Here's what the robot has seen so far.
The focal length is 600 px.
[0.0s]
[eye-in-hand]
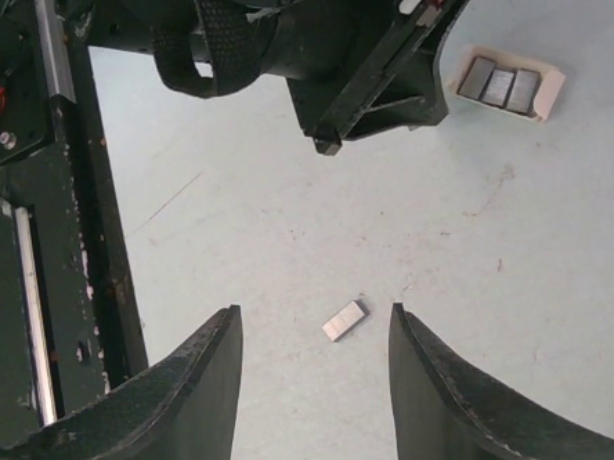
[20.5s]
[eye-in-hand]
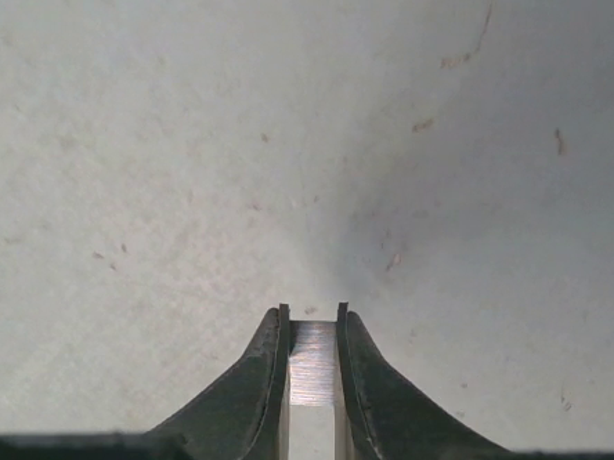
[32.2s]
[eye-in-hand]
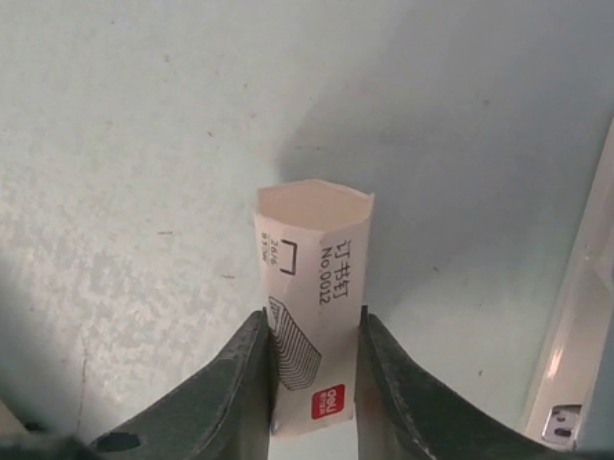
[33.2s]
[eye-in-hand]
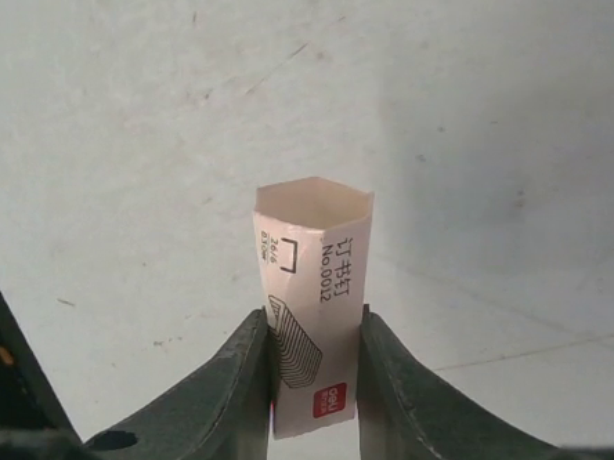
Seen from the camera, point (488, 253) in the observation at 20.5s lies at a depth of 17.0 cm.
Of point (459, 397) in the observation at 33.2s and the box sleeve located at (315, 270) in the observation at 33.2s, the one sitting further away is the box sleeve located at (315, 270) in the observation at 33.2s.
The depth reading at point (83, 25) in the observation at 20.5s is 15.8 cm.
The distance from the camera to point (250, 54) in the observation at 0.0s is 22.0 cm.
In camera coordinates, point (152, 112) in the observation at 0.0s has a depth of 46.5 cm.
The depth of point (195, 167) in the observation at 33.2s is 19.8 cm.
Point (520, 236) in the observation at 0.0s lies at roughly 34.4 cm from the camera.
